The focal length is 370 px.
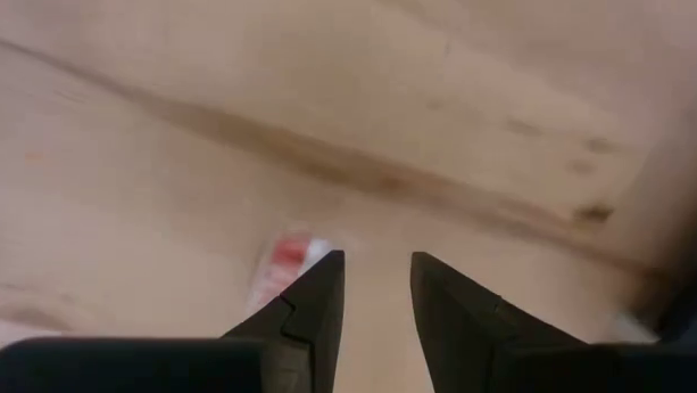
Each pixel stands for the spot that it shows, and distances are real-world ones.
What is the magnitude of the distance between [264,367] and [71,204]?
0.374 feet

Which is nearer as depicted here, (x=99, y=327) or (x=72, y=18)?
(x=72, y=18)

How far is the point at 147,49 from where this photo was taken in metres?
0.103

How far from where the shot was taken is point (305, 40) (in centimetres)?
10.6

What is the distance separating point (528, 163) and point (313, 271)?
84 mm

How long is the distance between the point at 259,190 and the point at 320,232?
0.025 metres

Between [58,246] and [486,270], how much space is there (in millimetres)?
149

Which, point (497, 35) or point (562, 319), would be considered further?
point (562, 319)

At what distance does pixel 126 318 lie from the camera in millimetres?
132

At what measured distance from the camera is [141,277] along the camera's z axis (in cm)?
12.7

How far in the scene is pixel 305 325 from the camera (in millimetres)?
63

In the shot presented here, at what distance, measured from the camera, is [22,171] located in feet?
0.366

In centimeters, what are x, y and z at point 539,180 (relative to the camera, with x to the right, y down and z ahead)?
(6.6, -0.5, 12.8)

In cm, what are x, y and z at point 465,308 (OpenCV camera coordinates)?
(2.2, 2.1, 6.9)

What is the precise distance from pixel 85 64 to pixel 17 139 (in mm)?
32

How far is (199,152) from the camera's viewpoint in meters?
0.114

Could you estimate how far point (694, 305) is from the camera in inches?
5.46

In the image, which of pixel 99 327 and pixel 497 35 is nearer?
pixel 497 35

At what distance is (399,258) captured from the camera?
13.3cm

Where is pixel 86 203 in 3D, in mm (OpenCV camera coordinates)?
(-83, 2, 117)

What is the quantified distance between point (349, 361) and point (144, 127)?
11.3cm
